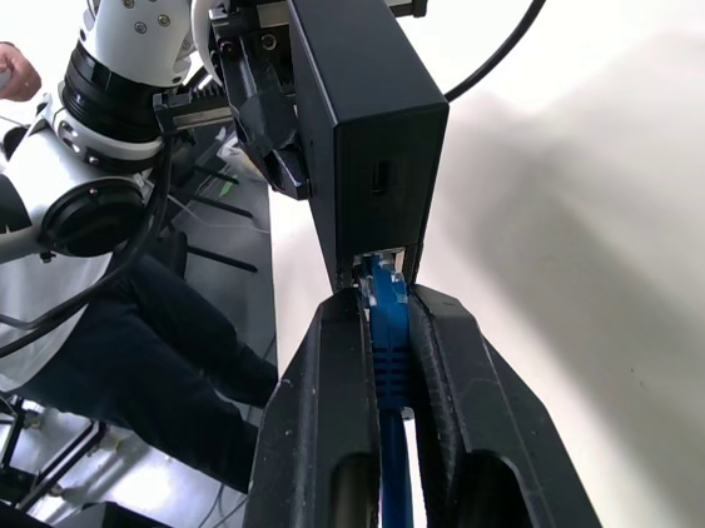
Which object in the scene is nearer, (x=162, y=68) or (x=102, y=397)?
(x=162, y=68)

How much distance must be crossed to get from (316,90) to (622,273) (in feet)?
0.538

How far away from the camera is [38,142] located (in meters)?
0.268

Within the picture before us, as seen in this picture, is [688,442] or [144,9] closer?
[688,442]

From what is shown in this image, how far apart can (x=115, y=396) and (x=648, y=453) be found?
808mm

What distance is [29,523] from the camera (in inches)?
19.87

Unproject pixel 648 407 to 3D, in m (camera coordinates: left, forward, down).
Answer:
(-0.097, 0.166, 0.047)

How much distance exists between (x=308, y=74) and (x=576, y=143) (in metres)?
0.203

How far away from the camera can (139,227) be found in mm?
305

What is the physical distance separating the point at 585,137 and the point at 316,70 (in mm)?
209

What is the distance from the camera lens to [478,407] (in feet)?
0.205

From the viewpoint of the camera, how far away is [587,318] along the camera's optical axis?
0.195m

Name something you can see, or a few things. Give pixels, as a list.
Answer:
- blue Ethernet cable (385,322)

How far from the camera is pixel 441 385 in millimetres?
65

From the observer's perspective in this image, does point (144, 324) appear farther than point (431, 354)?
Yes

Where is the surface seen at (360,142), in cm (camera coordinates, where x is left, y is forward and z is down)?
(-0.1, 7.5, -1.9)

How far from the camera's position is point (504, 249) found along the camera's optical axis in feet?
0.788

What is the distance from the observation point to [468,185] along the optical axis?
28.0 cm
